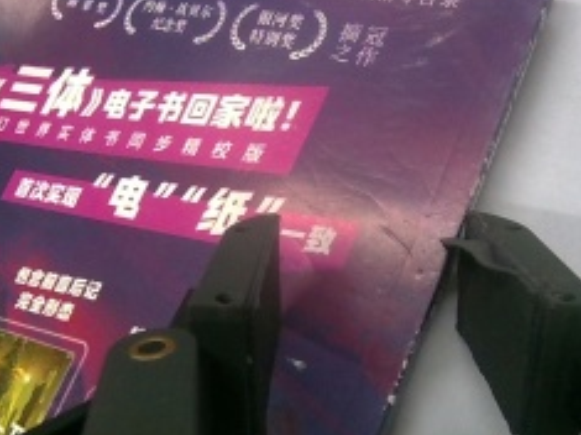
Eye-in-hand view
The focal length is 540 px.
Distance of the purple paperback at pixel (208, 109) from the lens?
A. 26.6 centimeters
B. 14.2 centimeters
B

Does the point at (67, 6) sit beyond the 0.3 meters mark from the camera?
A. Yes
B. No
B

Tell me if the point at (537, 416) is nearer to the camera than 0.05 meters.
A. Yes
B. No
B

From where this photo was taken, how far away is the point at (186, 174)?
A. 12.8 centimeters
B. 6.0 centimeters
A

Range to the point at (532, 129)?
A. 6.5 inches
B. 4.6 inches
B

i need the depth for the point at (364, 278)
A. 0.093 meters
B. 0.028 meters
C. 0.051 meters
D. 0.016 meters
A

